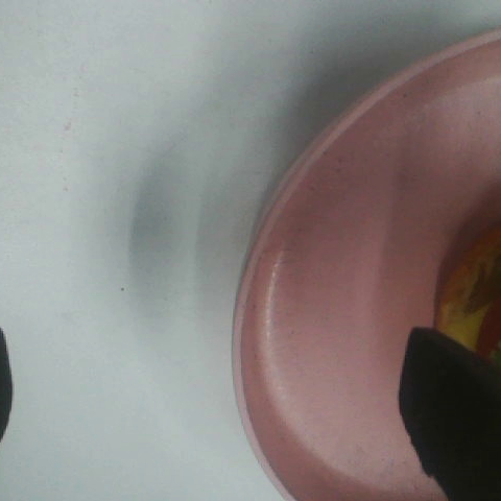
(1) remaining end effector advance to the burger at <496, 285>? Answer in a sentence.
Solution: Along the tool axis, the burger at <496, 285> sits beyond the tool tip by 51 mm.
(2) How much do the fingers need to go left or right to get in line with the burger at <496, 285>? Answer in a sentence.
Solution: For the fingers to line up with the burger at <496, 285>, the hand should shift 97 mm right.
